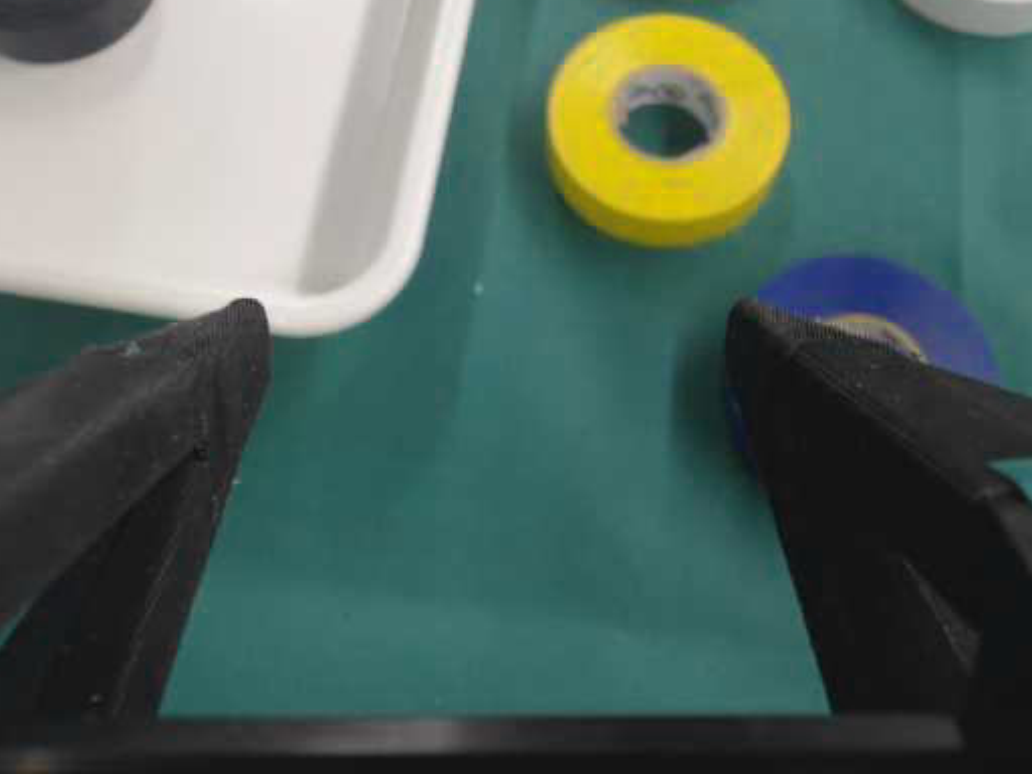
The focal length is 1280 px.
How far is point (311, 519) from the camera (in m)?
0.36
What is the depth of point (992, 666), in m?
0.09
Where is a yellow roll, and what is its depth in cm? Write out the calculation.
Pixel: (654, 59)
Edge pixels: (549, 131), (789, 131)
Apparent size = 789 - 549 = 240 px
Actual size: about 7.3 cm
Depth = focal length * actual size / apparent size = 1280 * 7.3 / 240 = 38.9 cm
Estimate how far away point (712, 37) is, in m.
0.41
